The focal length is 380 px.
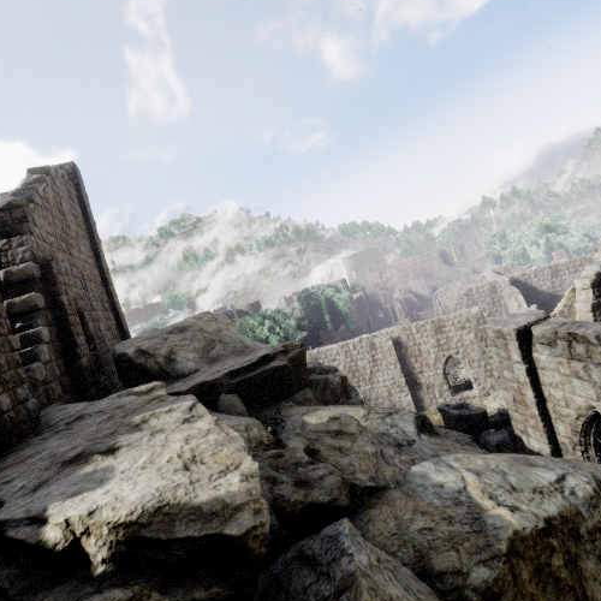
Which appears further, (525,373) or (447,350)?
(447,350)

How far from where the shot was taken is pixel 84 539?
3.83m

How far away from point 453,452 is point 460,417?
9200 millimetres

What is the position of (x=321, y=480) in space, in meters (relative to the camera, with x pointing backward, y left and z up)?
(-6.33, -0.34, -2.82)

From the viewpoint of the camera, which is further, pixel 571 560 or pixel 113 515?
pixel 571 560

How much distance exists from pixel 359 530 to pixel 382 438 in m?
1.94

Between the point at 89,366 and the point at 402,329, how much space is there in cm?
2208

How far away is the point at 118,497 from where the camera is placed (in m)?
3.97

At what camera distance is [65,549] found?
3834mm

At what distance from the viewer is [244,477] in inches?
157

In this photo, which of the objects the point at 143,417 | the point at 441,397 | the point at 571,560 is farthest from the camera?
the point at 441,397

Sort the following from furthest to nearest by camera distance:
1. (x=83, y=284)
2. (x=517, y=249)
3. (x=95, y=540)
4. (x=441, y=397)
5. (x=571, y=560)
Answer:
1. (x=517, y=249)
2. (x=441, y=397)
3. (x=83, y=284)
4. (x=571, y=560)
5. (x=95, y=540)

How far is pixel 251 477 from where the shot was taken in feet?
13.3

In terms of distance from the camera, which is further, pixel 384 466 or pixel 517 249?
pixel 517 249

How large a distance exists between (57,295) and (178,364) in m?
4.25

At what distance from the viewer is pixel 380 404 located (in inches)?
1208

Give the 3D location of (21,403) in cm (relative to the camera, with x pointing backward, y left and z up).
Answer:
(-728, 514, -187)

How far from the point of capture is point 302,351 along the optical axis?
14809mm

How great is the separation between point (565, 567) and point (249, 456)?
393cm

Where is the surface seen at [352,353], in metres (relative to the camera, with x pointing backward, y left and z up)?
(-30.69, -4.15, -4.12)

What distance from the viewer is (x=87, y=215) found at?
20.3 meters

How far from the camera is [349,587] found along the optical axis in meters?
3.63

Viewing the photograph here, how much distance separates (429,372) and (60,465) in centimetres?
2700
